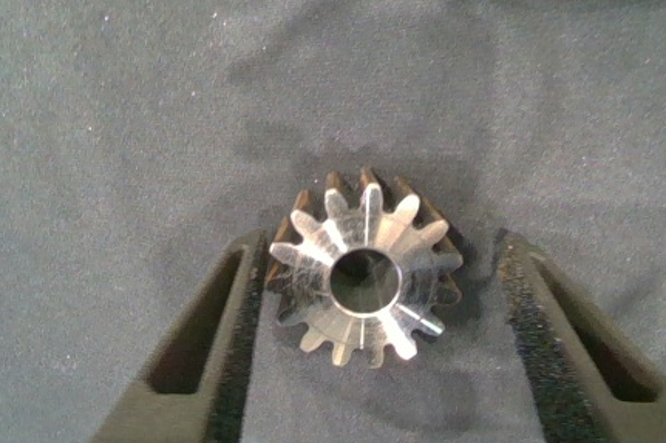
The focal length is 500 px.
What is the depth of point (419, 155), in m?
0.122
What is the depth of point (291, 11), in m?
0.111
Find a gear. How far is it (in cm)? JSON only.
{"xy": [360, 278], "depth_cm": 11.7}
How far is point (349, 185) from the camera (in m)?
0.122
